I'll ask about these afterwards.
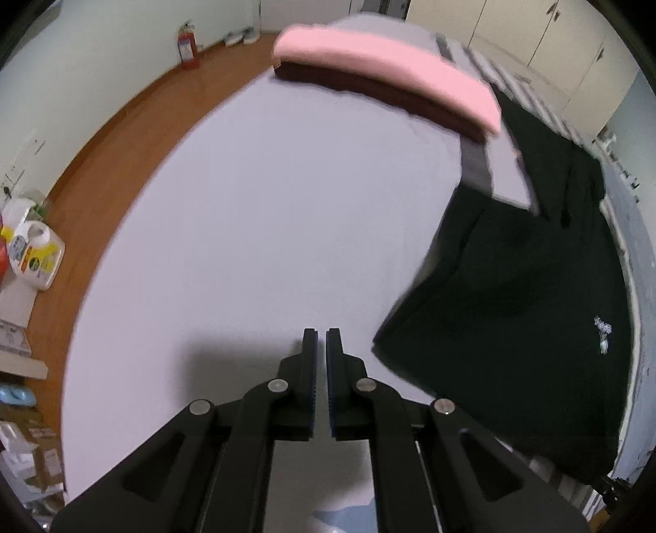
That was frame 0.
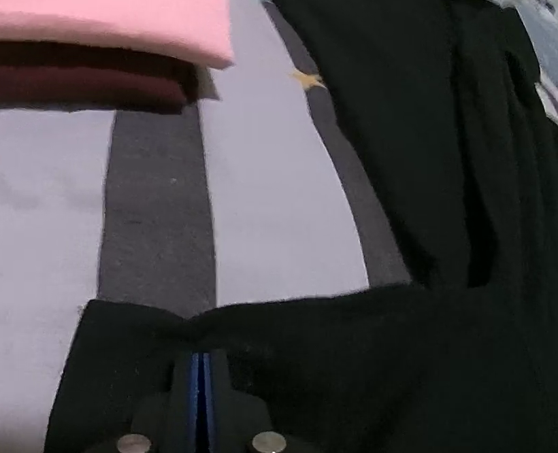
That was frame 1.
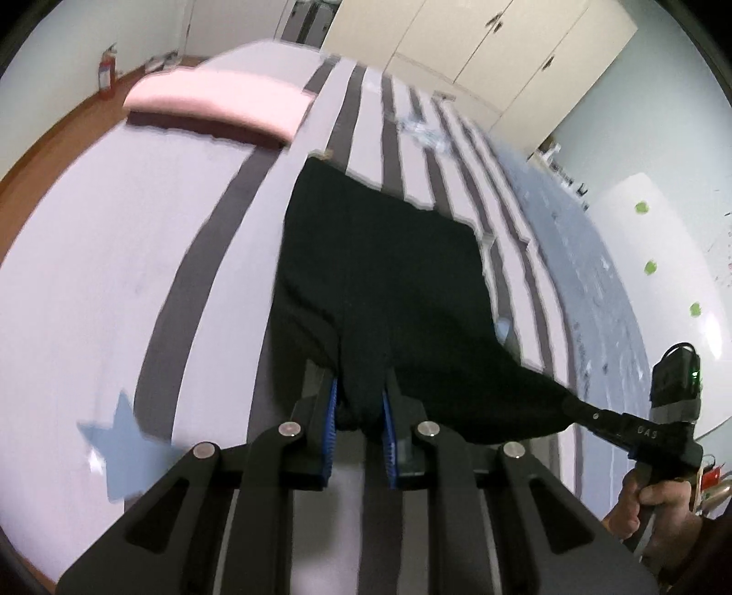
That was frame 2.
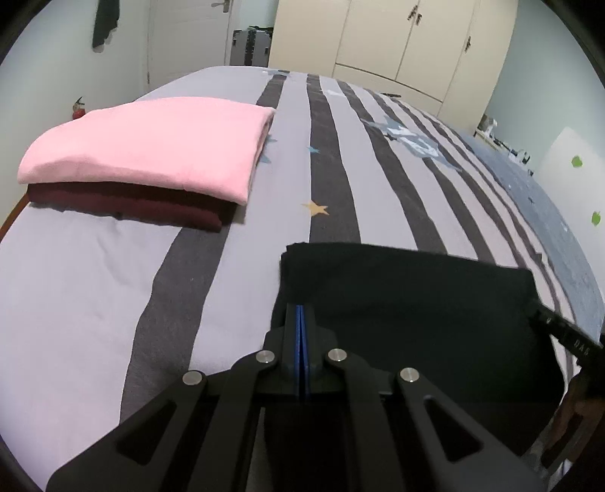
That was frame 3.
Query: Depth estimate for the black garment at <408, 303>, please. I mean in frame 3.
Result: around 15.9 centimeters
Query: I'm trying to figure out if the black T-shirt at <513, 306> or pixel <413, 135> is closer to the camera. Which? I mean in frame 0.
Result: the black T-shirt at <513, 306>
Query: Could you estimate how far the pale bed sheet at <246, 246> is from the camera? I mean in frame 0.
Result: around 16.8 centimeters
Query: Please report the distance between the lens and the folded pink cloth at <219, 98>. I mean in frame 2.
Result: around 31.1 centimeters
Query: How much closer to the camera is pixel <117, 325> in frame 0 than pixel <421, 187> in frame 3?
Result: 16.5 centimeters
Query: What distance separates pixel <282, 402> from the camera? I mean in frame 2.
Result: around 21.5 centimeters
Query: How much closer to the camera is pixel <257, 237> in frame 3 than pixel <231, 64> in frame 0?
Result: 97.7 centimeters
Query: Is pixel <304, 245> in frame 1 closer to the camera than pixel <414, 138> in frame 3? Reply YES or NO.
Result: YES
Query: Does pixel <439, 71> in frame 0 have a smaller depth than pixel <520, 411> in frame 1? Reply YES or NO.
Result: NO
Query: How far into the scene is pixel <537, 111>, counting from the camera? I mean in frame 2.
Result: around 125.2 centimeters
